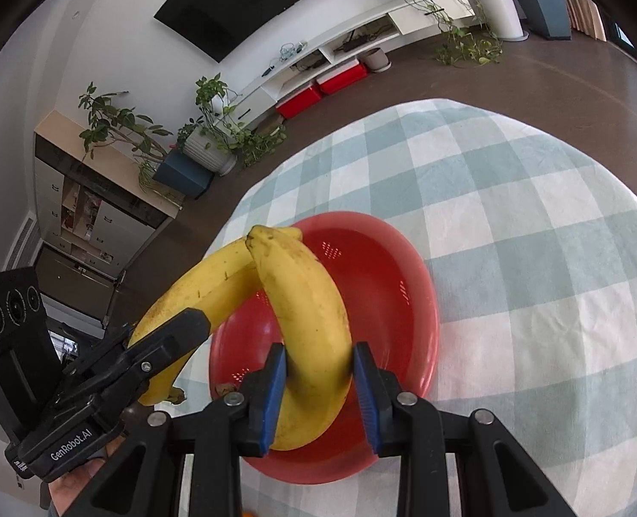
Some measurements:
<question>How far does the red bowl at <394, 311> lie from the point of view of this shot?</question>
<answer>17.8 centimeters</answer>
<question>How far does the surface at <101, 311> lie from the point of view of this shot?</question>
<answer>401.8 centimeters</answer>
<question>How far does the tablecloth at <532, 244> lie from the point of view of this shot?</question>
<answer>14.3 centimeters</answer>
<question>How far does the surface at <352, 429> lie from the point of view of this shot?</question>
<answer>13.8 centimeters</answer>
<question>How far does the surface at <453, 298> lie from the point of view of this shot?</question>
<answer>16.7 centimeters</answer>
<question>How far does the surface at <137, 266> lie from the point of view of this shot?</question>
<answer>341.1 centimeters</answer>
